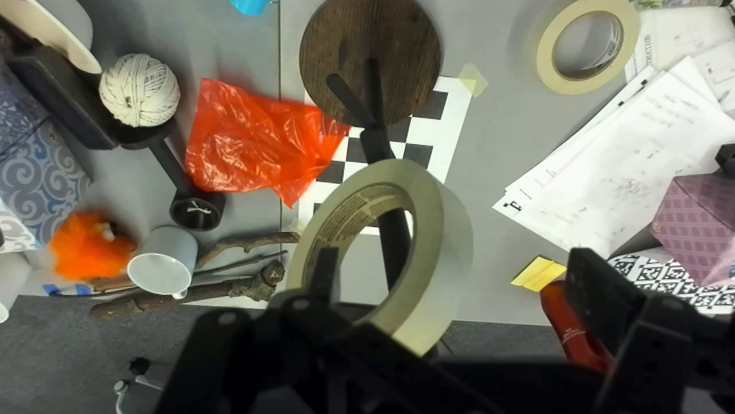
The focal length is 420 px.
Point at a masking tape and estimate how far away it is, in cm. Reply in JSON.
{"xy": [570, 84], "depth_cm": 52.2}
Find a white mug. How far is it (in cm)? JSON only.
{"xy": [162, 263], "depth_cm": 64.3}
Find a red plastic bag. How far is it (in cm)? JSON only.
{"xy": [264, 141], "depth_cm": 55.5}
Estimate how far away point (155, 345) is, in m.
2.12
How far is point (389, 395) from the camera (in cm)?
7.9
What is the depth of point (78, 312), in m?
1.94
